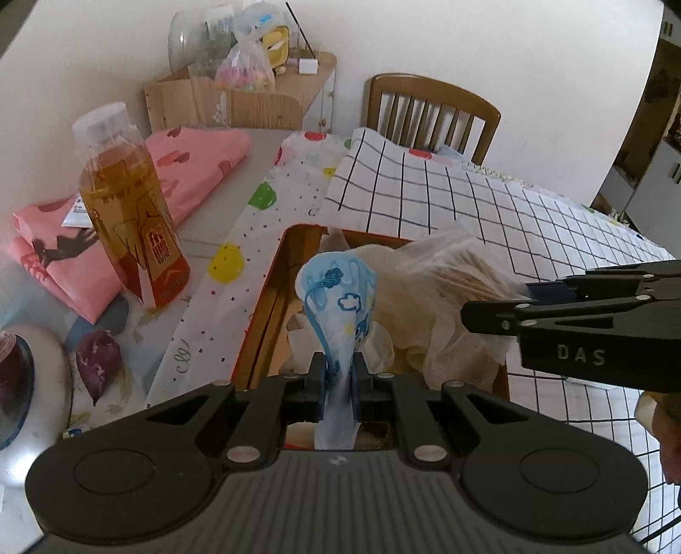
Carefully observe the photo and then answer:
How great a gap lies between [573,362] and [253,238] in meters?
0.324

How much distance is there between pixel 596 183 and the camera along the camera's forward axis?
108.3 cm

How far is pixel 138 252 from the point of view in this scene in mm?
224

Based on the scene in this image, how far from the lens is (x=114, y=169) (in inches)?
7.04

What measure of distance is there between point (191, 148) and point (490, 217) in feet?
1.554

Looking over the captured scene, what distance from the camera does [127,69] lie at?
1.375 feet

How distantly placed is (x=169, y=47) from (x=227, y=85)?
162mm

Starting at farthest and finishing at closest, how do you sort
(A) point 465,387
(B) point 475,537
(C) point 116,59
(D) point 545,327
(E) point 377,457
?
1. (C) point 116,59
2. (D) point 545,327
3. (A) point 465,387
4. (E) point 377,457
5. (B) point 475,537

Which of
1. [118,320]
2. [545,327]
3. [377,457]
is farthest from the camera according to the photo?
[118,320]

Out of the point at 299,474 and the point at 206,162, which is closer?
the point at 299,474

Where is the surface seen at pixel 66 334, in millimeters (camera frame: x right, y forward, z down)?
(-288, 243, 54)

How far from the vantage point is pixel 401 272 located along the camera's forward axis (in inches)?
8.15

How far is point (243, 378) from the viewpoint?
202mm

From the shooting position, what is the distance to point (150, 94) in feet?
1.615

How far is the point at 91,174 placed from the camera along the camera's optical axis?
0.171m

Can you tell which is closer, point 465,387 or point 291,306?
point 465,387

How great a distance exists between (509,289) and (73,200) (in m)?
0.552

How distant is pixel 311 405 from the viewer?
0.090 meters

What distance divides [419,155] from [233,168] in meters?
0.320

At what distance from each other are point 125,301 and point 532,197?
640 mm

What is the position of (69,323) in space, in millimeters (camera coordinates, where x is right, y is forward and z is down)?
(-289, 251, 43)

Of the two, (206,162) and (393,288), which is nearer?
(393,288)

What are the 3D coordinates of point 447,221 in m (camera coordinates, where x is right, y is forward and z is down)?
(0.149, 0.407, -0.084)
